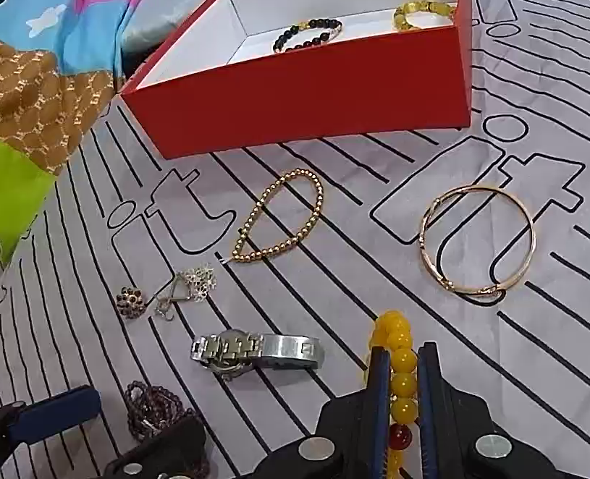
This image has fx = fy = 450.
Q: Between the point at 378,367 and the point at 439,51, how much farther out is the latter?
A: 10.1cm
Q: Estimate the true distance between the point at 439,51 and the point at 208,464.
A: 22.4cm
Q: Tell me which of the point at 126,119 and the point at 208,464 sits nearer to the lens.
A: the point at 208,464
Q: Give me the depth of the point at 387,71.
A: 22.0cm
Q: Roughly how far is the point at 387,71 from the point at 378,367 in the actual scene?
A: 17.1cm
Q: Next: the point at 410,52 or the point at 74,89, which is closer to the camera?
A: the point at 410,52
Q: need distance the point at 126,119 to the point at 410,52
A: 30.6cm
